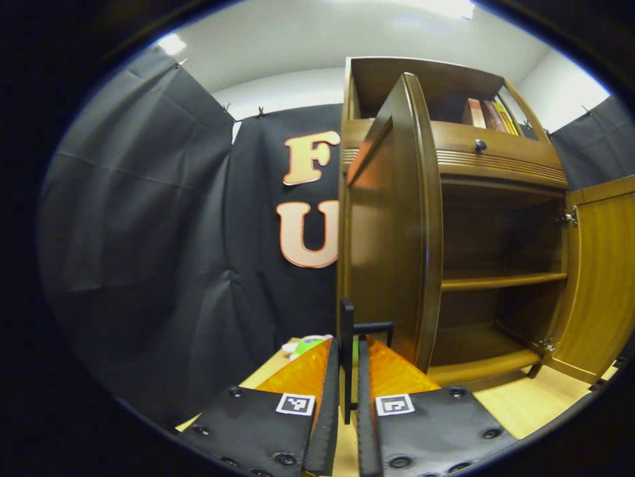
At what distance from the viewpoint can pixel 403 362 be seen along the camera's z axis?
8.5 cm

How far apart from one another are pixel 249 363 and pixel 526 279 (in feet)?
3.788

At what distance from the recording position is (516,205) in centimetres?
42.1

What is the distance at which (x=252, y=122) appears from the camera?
1.074 m

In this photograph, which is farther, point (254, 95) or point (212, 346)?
point (254, 95)

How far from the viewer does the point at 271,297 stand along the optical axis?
1.015 m

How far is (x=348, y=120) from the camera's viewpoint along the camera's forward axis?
16.31 inches

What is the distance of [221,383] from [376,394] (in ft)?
3.392

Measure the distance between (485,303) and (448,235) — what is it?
0.340 meters

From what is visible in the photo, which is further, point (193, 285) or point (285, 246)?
point (285, 246)

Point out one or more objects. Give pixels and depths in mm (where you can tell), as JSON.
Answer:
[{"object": "brown wooden shoe cabinet", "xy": [497, 165], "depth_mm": 293}, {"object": "green toy", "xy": [306, 344]}]

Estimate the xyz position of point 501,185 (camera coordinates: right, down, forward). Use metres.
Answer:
(0.363, -0.126, 0.295)

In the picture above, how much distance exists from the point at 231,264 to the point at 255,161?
1.960 ft

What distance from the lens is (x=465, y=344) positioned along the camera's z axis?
47.0cm

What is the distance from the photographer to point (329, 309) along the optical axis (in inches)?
36.03

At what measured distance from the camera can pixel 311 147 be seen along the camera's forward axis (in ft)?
3.049

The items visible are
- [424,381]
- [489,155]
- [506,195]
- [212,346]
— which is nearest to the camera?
[424,381]

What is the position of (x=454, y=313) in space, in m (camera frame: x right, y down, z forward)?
(0.476, 0.306, 0.597)
